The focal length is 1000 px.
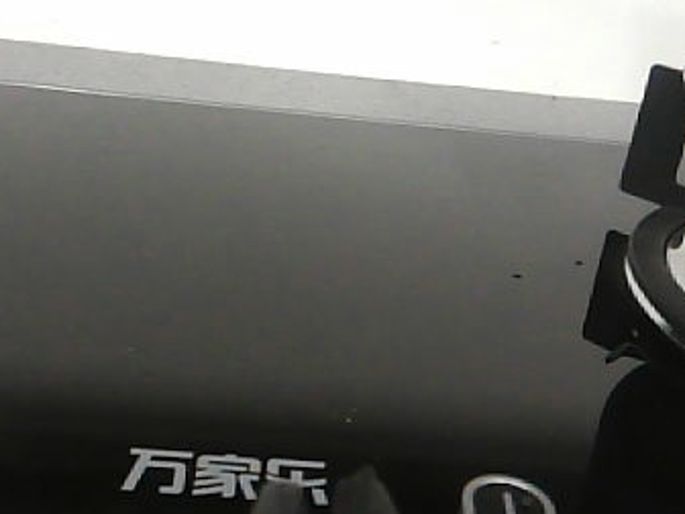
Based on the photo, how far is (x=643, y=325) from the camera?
12.88 inches

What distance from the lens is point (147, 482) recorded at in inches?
9.08

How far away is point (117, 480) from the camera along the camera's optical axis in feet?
0.76

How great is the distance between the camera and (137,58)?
54.6 cm

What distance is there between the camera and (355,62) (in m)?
0.56

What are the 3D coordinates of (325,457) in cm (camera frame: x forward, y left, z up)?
(24.7, 0.4, -4.9)

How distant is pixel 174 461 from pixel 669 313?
16.3 centimetres

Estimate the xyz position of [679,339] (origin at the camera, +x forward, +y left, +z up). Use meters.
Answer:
(0.305, -0.101, -0.025)

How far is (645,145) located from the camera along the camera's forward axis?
0.38 meters

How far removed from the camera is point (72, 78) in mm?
499

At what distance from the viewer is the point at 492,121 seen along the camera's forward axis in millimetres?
514

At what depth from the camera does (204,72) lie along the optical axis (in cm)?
53.6

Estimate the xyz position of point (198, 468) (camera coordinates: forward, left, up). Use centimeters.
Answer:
(23.8, 3.4, -5.0)

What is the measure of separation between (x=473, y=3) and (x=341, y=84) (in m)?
0.09
